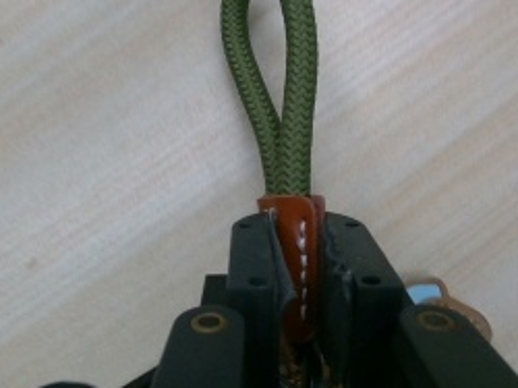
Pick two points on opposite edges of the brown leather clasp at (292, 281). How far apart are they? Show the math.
Real size: about 3.1 cm
Edges: (292, 196), (292, 341)
Size in pixels = 341 - 196 = 145 px
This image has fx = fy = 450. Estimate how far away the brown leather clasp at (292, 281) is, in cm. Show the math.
Distance = focal length * real size / size in pixels = 450 * 3.1 / 145 = 9.6 cm
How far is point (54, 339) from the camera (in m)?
0.124
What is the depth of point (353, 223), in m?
0.096
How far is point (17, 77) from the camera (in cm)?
13.0
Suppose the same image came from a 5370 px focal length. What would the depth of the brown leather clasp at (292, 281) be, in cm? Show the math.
Distance = focal length * real size / size in pixels = 5370 * 3.1 / 145 = 114.8 cm
